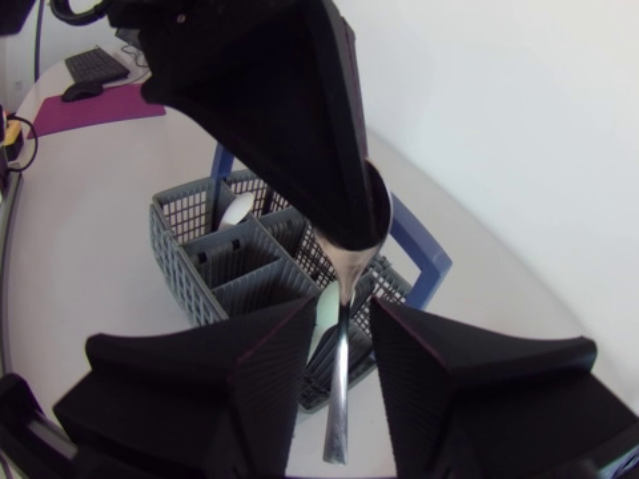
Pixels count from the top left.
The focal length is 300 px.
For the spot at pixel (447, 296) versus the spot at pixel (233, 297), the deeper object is the spot at pixel (447, 296).
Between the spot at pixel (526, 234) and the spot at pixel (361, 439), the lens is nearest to the spot at pixel (361, 439).
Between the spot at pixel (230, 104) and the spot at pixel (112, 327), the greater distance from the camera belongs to the spot at pixel (112, 327).
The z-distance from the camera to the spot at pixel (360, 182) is 8.3 cm.
